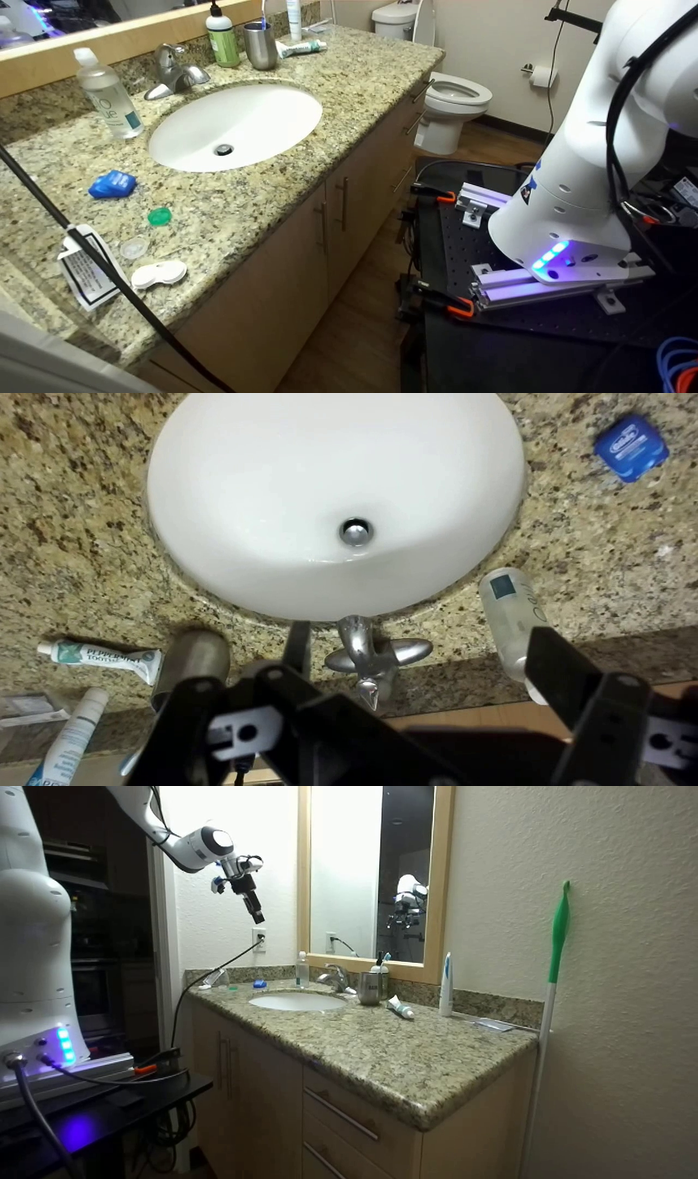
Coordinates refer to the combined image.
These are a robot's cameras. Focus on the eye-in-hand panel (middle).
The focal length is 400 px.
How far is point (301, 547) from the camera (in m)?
0.49
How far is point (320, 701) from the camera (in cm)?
9.4
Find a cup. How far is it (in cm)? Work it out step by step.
Pixel: (199, 652)
Endpoints: (158, 677), (228, 644)
Span in the image = sqrt((228 - 158)^2 + (677 - 644)^2) = 77 px
Real span: about 10.2 cm
Distance = focal length * real span / span in the image = 400 * 10.2 / 77 = 53.0 cm
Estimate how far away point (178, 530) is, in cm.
50.1
